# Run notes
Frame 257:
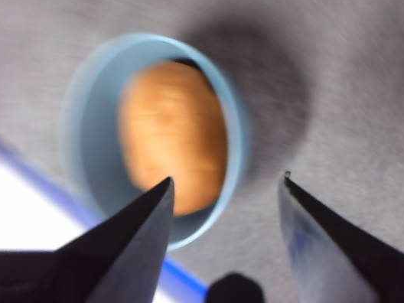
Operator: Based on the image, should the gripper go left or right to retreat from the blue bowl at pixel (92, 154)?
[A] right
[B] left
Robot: A
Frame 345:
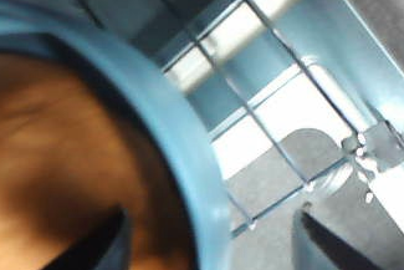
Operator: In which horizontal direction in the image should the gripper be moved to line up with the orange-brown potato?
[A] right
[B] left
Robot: B
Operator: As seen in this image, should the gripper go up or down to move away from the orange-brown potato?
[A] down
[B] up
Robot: A
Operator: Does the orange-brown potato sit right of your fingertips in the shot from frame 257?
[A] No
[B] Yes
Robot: A
